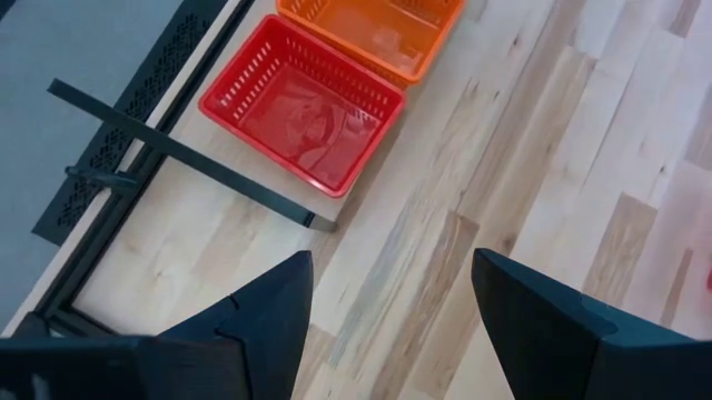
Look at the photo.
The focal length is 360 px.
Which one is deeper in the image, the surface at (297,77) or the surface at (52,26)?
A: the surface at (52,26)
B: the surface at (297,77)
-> A
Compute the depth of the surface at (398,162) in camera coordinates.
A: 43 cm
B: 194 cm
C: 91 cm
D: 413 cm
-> A
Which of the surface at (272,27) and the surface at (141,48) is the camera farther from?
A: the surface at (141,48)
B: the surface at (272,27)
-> A
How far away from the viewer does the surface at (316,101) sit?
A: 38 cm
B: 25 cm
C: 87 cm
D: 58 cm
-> A
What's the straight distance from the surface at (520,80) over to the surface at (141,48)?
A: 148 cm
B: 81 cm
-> A
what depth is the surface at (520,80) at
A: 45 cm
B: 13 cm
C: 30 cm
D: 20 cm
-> A
